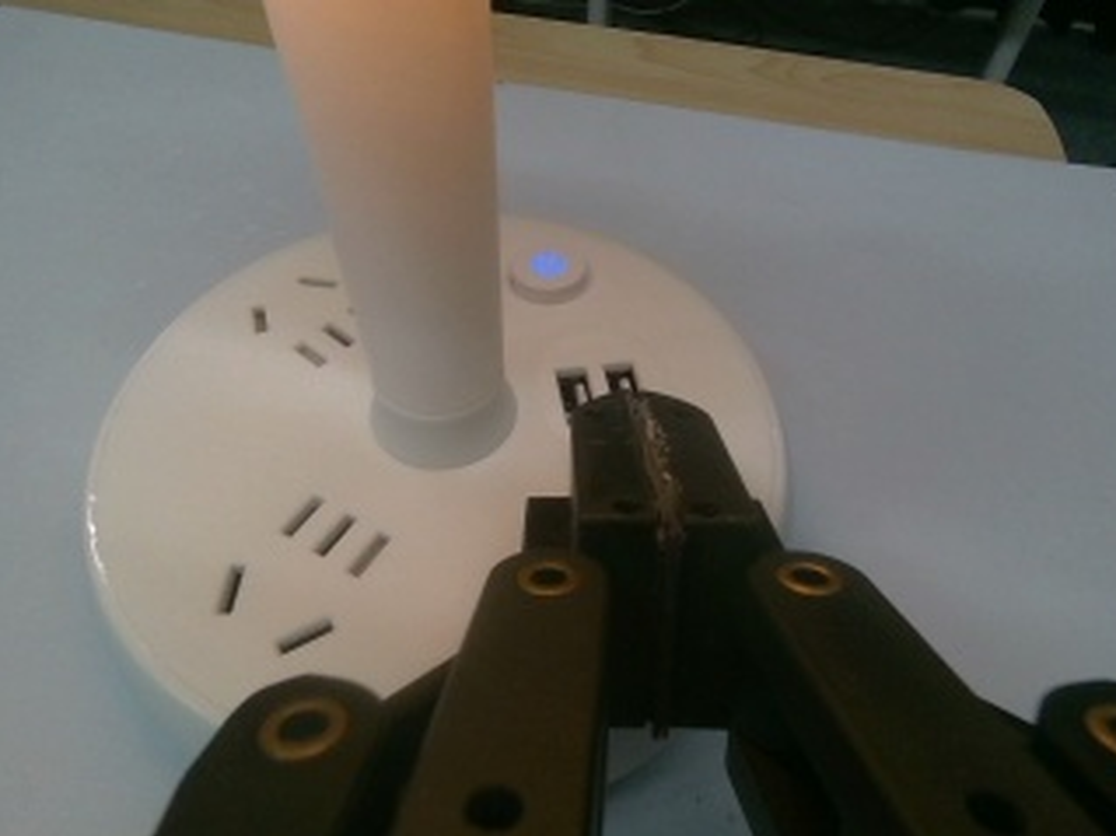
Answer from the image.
(1) Were the photo printed and hung upside down on a wall, which of the small blue-lit button at (547, 271) or the lamp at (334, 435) would be seen nearer the floor?
Solution: the small blue-lit button
(2) Turning the picture a quarter turn counterclockwise, is the lamp then below or above the small blue-lit button at (547, 271)?
Solution: below
(3) Looking from the bottom of the picture upward, is the small blue-lit button at (547, 271) seen later than the lamp?
Solution: yes
(4) Cropping steadily from the right border, which object starts losing pixels first: the small blue-lit button at (547, 271) or the lamp?
Solution: the small blue-lit button
